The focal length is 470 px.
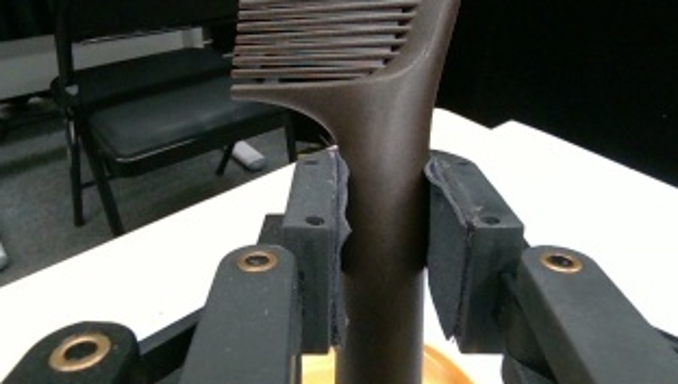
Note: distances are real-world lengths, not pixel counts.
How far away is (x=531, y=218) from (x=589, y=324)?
322mm

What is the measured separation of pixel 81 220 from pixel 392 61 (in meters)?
1.384

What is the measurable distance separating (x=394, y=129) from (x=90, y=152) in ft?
3.036

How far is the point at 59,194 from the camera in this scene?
1.419 metres

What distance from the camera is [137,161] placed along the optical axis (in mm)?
862

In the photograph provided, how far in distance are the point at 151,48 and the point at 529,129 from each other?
107.7 cm

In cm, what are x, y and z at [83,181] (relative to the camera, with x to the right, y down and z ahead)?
(-70.3, -3.0, 131.3)

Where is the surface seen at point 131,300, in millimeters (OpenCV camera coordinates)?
(-132, 69, 303)

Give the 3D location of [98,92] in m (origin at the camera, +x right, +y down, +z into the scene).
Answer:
(-0.487, -0.204, 0.967)

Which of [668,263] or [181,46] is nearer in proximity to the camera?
[668,263]

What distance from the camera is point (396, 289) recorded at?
0.099 m

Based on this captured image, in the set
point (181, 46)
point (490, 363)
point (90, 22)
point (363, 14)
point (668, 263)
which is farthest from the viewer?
point (181, 46)

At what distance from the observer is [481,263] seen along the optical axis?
0.079 meters

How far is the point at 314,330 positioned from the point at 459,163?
0.047 meters

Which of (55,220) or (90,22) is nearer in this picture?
(90,22)

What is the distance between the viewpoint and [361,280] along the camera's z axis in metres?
0.099

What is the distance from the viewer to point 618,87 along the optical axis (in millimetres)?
941

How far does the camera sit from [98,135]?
2.860ft

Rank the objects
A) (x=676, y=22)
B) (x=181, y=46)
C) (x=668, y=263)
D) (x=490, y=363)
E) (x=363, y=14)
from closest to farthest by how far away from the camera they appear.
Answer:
1. (x=363, y=14)
2. (x=490, y=363)
3. (x=668, y=263)
4. (x=676, y=22)
5. (x=181, y=46)

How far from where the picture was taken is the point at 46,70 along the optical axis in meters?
1.381

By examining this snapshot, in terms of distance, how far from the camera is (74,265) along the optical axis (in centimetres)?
32.6

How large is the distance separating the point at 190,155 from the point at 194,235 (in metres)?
0.619

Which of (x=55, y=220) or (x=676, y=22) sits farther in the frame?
(x=55, y=220)
